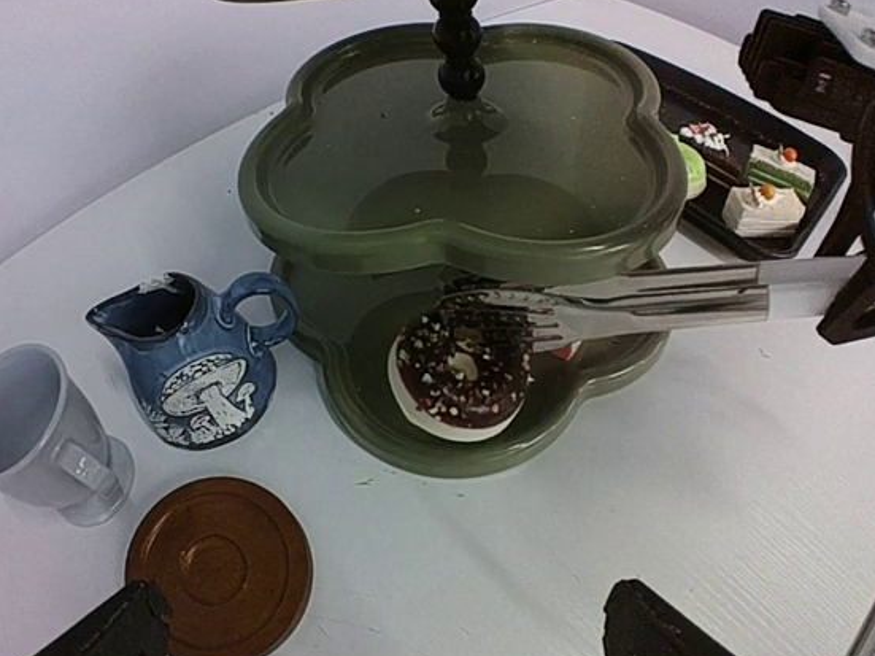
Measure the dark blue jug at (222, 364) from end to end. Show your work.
True span ≈ 10.4 cm
Edge pixels: (170, 274), (256, 422)
Apparent span = √((256 − 170)² + (422 − 274)²) = 171 px
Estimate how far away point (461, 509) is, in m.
0.281
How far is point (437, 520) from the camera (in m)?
0.279
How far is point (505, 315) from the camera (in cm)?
23.9
